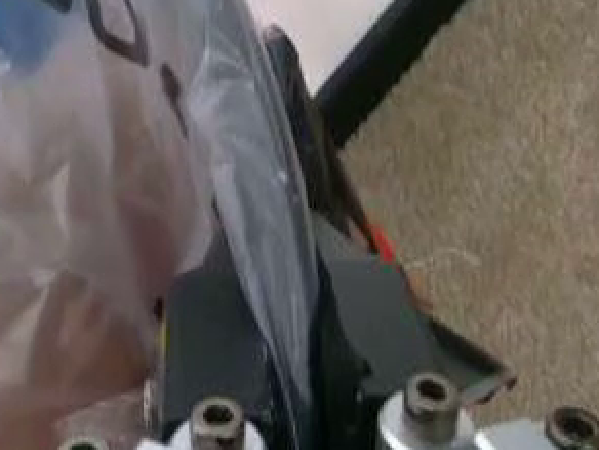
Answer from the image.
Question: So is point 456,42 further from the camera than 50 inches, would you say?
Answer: no

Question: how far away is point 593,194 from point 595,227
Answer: about 17 millimetres

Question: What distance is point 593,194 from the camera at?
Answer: about 449 millimetres

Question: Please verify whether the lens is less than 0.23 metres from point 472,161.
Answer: no

